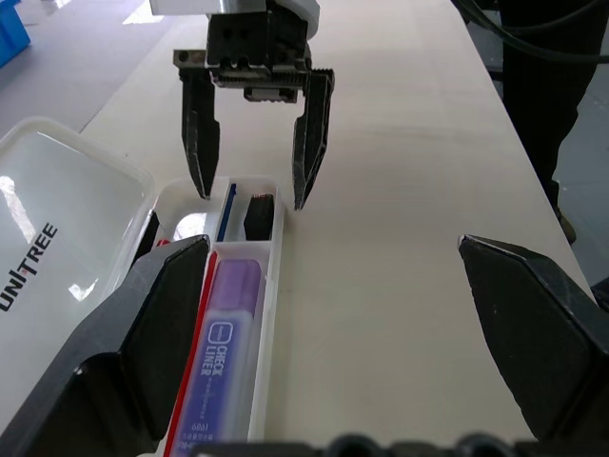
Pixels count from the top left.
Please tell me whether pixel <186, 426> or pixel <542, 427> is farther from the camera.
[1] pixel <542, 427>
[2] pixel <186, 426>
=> [2] pixel <186, 426>
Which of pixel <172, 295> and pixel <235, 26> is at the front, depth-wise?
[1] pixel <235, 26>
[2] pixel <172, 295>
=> [2] pixel <172, 295>
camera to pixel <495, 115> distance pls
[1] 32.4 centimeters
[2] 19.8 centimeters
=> [1] 32.4 centimeters
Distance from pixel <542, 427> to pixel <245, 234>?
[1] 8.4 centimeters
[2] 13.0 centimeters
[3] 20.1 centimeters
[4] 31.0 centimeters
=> [3] 20.1 centimeters
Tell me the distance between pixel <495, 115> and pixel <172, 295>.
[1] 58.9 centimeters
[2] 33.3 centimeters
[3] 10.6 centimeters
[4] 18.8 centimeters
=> [2] 33.3 centimeters
